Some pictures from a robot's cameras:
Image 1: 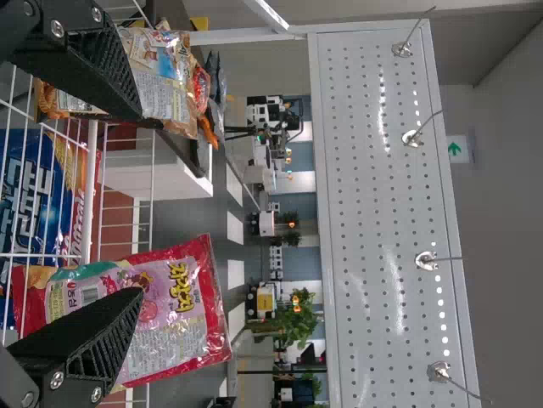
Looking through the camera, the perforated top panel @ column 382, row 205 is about 18.8 inches away.
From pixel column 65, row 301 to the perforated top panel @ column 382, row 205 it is 16.6 inches.
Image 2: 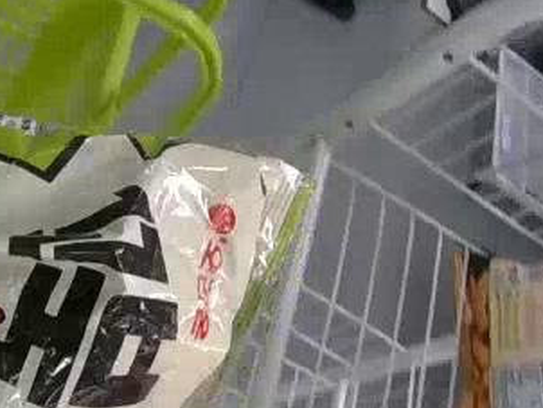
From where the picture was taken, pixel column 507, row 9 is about 14.2 inches away.
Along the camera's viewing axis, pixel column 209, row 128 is 68.9 inches out.
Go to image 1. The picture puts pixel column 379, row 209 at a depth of 18.8 inches.
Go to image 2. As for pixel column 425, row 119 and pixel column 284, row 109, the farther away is pixel column 425, row 119.
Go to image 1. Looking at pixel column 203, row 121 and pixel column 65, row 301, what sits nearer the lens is pixel column 65, row 301.
